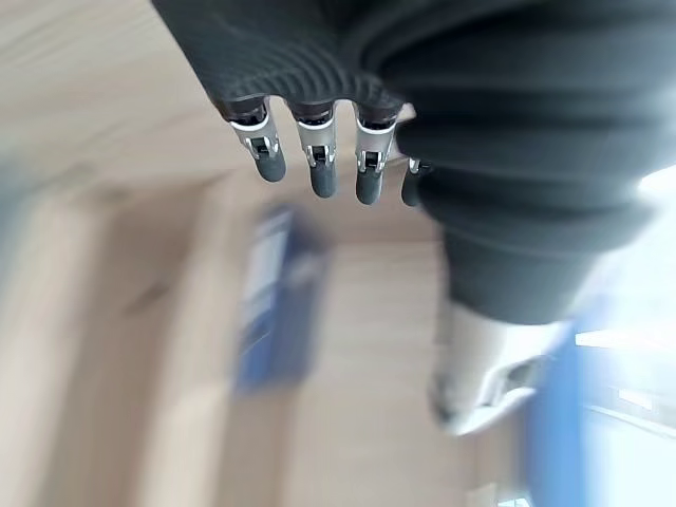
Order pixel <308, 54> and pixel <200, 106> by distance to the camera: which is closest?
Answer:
pixel <308, 54>
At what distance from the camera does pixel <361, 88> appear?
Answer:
7.2cm
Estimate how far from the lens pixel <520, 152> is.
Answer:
6.2cm
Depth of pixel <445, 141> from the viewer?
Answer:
6.8cm
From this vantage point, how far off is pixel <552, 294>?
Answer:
11.0cm
